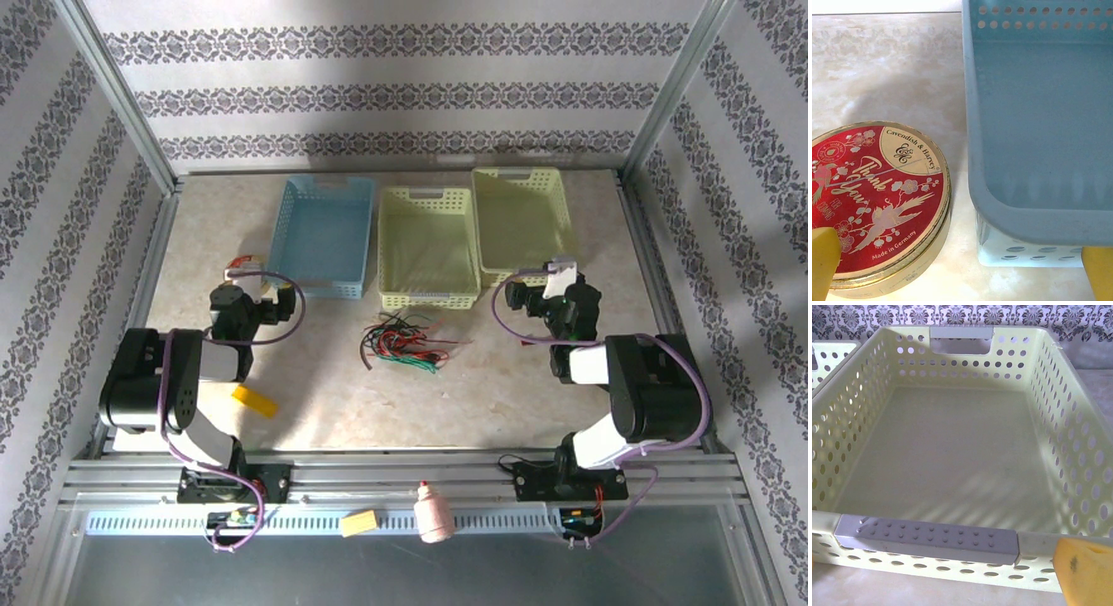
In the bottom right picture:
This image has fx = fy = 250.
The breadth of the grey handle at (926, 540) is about 0.015 m.
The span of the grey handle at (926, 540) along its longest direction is 0.079 m.
